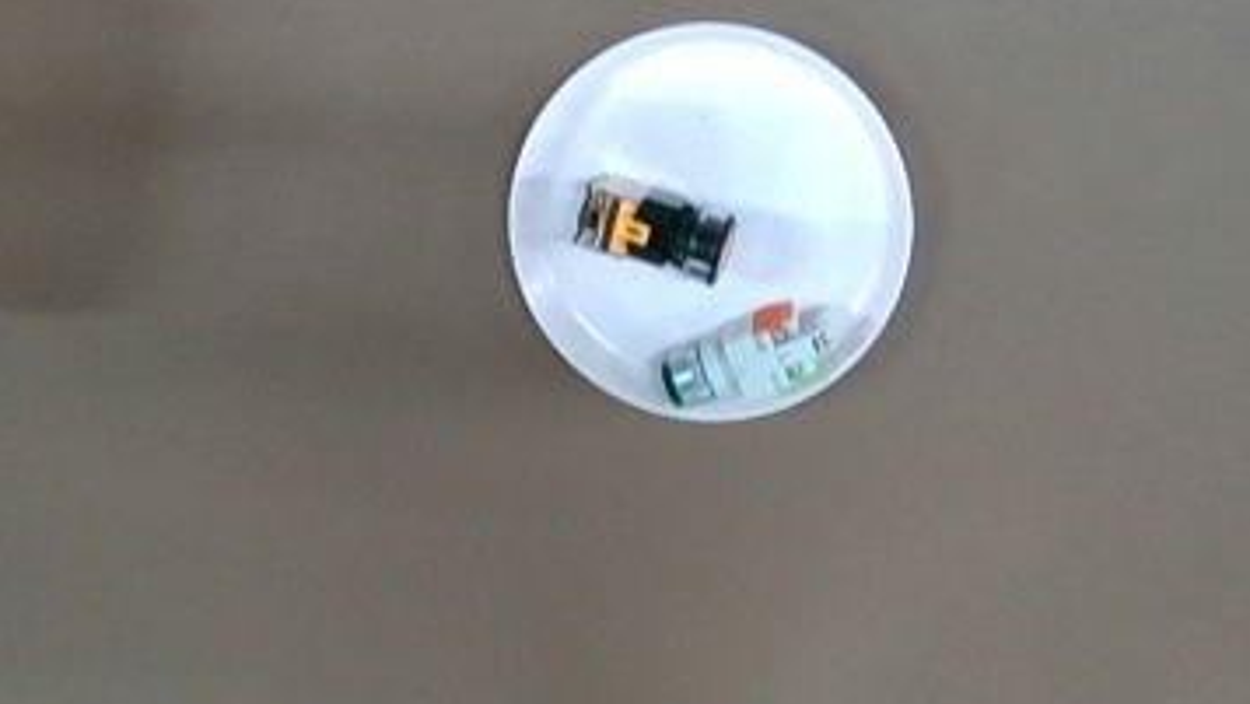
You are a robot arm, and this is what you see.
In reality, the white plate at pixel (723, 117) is 18.2 centimeters wide.
